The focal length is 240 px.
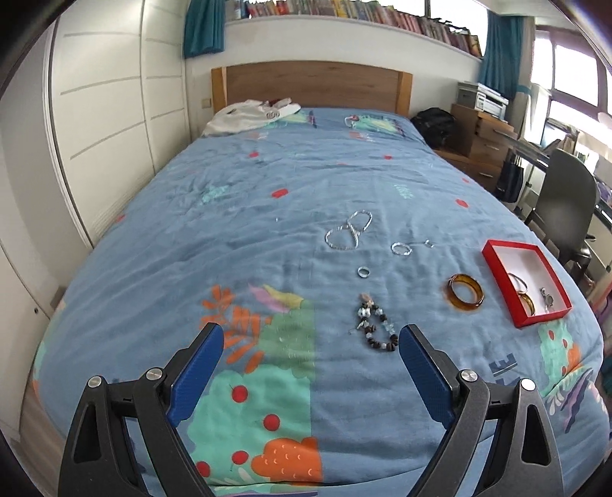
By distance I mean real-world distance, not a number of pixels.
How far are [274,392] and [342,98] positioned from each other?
1.881 m

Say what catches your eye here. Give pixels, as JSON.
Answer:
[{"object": "beaded bracelet", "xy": [374, 325]}]

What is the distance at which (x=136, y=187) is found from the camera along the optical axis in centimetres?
100.6

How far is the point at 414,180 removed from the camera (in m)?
0.710

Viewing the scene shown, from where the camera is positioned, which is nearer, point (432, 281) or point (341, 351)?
point (341, 351)

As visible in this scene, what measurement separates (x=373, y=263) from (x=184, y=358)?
14.25 inches

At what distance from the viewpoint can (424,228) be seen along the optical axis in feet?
1.595

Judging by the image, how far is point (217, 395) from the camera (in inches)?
9.33

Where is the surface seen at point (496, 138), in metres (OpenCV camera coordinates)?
(1.492, -0.979, 1.262)

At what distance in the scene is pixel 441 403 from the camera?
6.2cm

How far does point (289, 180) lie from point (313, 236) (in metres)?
0.273

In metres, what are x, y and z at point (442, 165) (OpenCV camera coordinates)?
(0.611, -0.441, 0.909)

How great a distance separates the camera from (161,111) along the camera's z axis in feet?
3.629

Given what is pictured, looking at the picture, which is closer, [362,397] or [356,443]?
[356,443]

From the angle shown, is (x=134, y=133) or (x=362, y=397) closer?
(x=362, y=397)

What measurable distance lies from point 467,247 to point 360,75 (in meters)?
1.658

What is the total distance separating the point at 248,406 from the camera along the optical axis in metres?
0.232

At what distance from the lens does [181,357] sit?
2.99 inches
